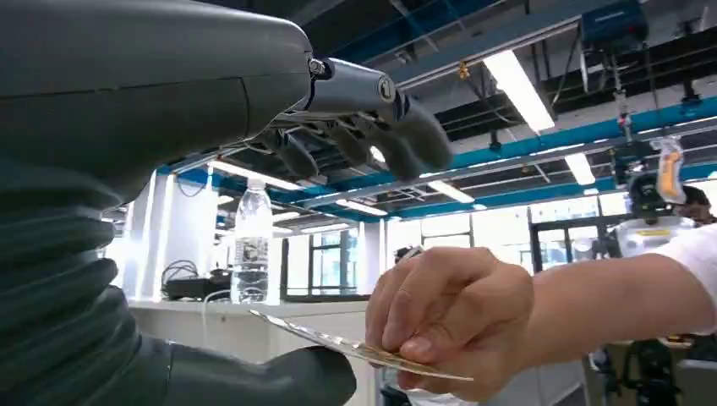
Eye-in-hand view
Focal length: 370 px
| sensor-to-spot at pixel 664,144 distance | 1.47m. |
